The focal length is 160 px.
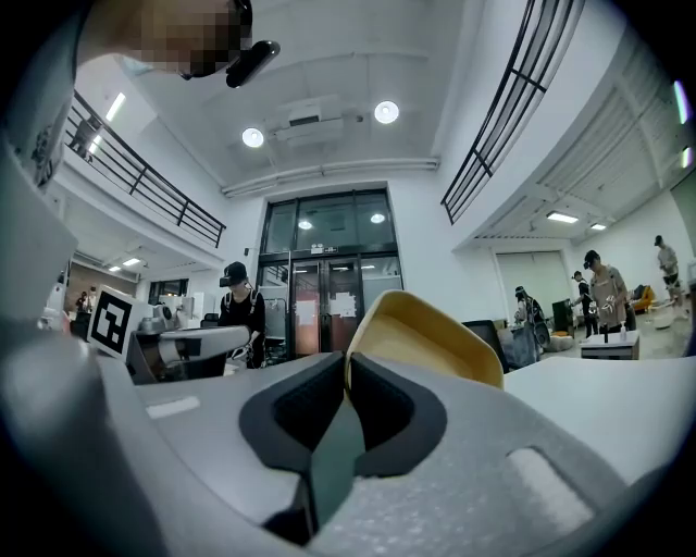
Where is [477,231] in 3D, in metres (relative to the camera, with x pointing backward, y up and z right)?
(-2.403, 0.740, 2.287)

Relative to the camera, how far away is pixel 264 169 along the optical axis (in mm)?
4072

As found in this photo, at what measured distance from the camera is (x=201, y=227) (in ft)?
10.597

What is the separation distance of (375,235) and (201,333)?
3.909 metres

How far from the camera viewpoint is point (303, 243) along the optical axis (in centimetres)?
400.9

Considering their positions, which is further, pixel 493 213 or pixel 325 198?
pixel 325 198

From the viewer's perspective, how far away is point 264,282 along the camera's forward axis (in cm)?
386.9

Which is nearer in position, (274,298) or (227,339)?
(227,339)

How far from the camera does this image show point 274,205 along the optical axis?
14.548 feet

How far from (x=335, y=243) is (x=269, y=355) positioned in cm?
299.4

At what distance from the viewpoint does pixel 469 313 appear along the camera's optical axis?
2816 mm

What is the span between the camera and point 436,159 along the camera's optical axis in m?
3.399

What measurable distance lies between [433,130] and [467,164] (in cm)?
143.7

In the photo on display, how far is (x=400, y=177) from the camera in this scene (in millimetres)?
3839

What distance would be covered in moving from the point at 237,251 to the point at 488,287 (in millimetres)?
5978

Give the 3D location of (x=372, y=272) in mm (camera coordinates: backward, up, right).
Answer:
(-3614, 18, 552)

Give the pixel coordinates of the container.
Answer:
[430, 338]

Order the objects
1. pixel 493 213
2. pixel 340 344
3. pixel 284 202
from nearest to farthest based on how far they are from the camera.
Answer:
pixel 493 213
pixel 340 344
pixel 284 202
